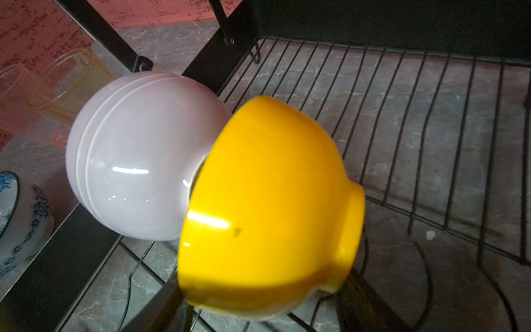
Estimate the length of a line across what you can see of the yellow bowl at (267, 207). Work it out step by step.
Actual size ≈ 6.3 cm
Edge pixels: (192, 192), (361, 236)
Size in the image = √((361 − 192)² + (236 − 192)²) = 175 px
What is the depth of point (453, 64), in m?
0.181
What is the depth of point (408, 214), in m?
0.143
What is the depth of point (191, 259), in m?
0.061
